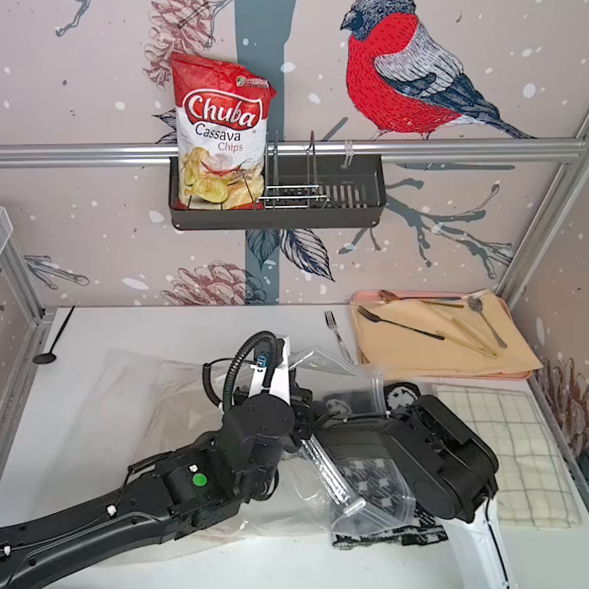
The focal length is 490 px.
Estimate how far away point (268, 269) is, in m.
1.217
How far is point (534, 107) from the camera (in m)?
0.913
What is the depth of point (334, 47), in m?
0.853
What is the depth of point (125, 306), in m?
1.263
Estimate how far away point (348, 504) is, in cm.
67.4
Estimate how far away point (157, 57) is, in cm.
86.0
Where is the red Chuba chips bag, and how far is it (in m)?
(221, 110), 0.797 m
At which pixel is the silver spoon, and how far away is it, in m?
(475, 303), 1.219 m
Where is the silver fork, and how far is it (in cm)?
(330, 321), 121.2 cm
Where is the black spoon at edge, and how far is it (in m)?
(48, 358), 1.142 m
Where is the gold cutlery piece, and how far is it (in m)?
(479, 344), 1.151 m
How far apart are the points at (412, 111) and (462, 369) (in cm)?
55.5
